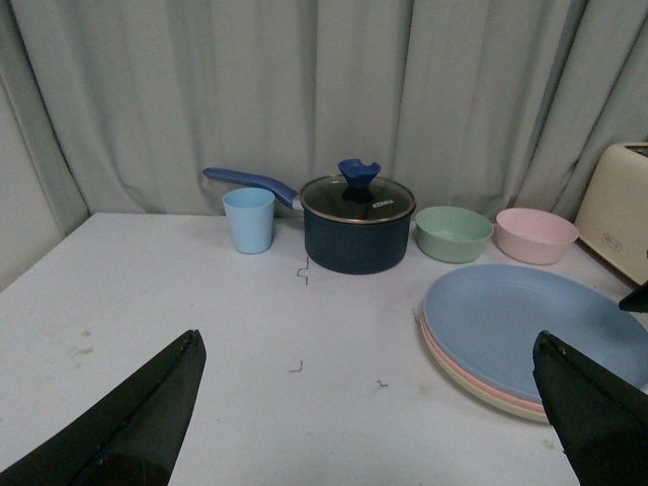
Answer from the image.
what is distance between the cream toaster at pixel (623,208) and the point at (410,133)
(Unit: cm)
That's roughly 32.4 centimetres.

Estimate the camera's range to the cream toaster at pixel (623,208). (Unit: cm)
Somewhere near 57.6 centimetres.

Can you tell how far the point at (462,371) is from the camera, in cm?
I'd say 38.6 centimetres.

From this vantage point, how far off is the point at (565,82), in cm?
Roughly 57.7 centimetres from the viewpoint.

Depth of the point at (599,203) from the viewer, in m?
Approximately 0.620 metres.

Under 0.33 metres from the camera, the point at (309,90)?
No

